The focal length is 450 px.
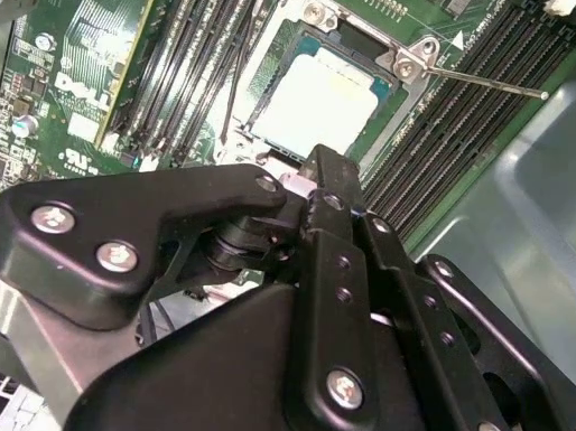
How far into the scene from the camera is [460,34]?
188 mm

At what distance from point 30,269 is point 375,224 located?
0.093m

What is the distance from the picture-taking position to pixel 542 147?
200 millimetres

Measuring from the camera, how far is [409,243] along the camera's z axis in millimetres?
249

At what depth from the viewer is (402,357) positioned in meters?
0.089

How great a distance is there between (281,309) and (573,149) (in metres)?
0.163

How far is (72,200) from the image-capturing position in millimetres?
77

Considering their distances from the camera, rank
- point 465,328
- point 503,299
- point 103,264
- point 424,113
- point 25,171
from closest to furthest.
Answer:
point 103,264 < point 465,328 < point 503,299 < point 424,113 < point 25,171

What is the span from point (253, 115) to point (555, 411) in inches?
6.44

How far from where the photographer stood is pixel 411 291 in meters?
0.098

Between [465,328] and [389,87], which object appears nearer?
[465,328]

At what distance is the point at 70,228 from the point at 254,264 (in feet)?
0.175

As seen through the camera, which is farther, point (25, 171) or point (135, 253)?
point (25, 171)

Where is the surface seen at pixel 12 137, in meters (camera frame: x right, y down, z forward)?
(-0.140, -0.040, 0.225)

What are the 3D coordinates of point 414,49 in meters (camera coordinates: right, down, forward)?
(0.056, -0.073, 0.192)

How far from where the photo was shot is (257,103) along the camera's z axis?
0.207 meters

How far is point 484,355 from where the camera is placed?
0.107 meters

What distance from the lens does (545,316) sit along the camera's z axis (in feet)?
0.523

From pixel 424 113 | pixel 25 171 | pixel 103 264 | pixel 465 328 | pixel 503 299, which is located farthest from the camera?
pixel 25 171

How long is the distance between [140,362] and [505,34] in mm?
195

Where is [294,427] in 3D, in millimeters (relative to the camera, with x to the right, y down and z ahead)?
(1, 30, 63)

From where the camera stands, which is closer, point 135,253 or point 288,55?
point 135,253

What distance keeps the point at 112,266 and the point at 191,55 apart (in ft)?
0.492
